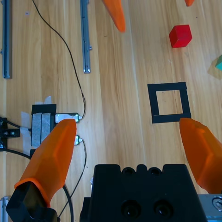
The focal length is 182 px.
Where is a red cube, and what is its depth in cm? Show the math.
Position in the image: (179, 36)
Edges: (179, 25), (182, 47)
Span in pixels = sqrt((182 - 179)^2 + (47 - 25)^2) = 22 px
Real span ≈ 5.6 cm
Depth = focal length * real span / span in pixels = 182 * 5.6 / 22 = 46.3 cm
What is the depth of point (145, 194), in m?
0.070
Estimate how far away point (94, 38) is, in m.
0.471
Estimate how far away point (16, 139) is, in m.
0.412
